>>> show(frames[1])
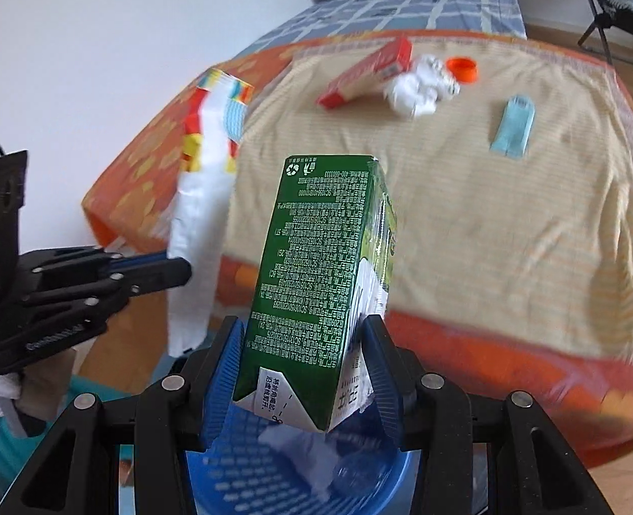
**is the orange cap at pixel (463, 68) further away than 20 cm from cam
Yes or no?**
yes

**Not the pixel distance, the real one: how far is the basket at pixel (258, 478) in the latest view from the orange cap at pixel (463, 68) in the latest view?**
62.5 cm

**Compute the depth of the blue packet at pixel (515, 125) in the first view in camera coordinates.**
26.9 cm

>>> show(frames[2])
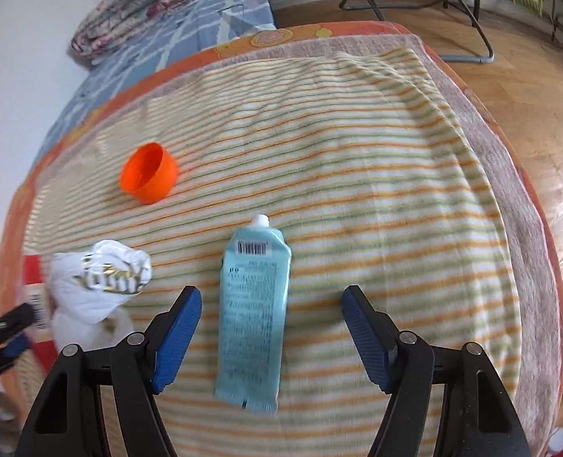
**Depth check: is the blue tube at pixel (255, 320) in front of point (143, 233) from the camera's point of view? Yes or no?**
yes

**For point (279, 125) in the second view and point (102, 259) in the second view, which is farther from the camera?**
point (279, 125) in the second view

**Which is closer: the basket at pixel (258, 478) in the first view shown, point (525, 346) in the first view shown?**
point (525, 346) in the first view shown

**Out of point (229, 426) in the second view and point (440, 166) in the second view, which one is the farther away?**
point (440, 166) in the second view

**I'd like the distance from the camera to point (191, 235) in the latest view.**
15.3 cm

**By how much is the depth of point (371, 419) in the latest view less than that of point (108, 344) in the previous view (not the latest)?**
68.4 cm

